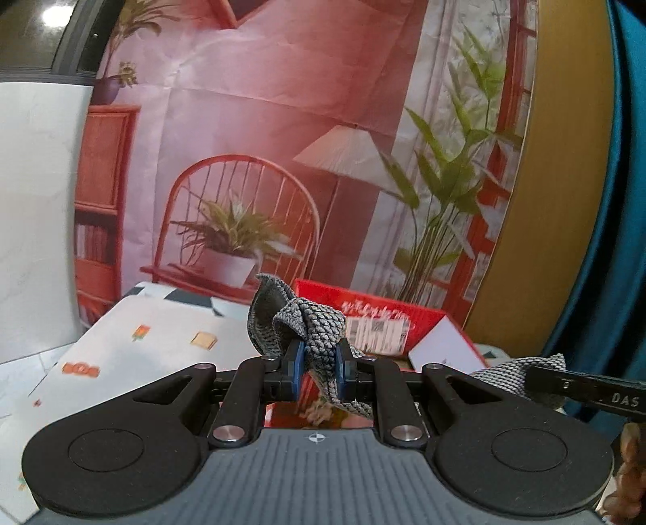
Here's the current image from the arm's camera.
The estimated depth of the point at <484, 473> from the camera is 0.040 m.
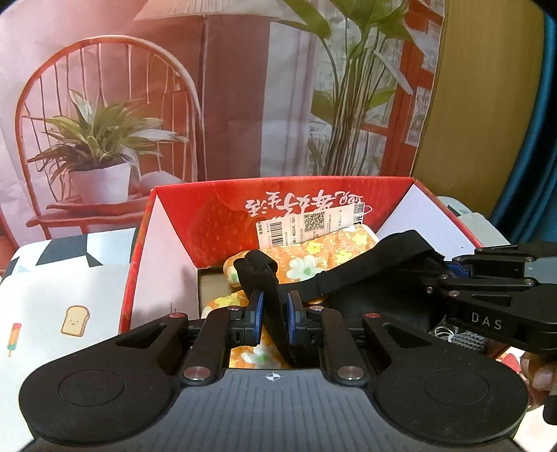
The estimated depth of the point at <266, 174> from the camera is 0.520 m.
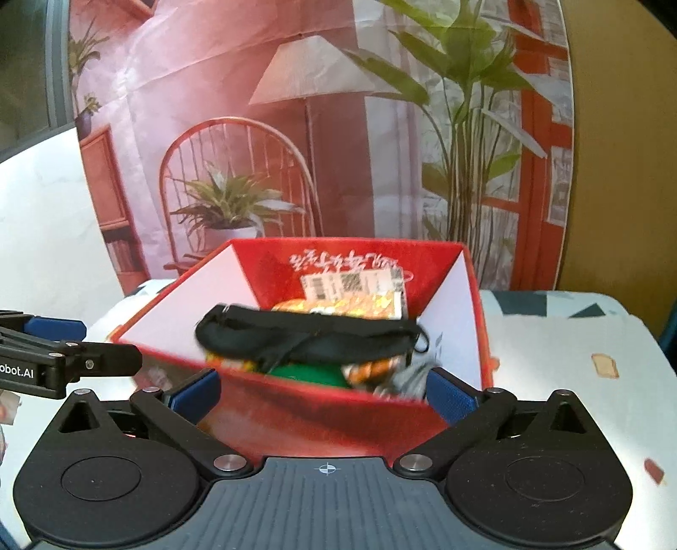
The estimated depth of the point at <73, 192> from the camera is 0.863 m.
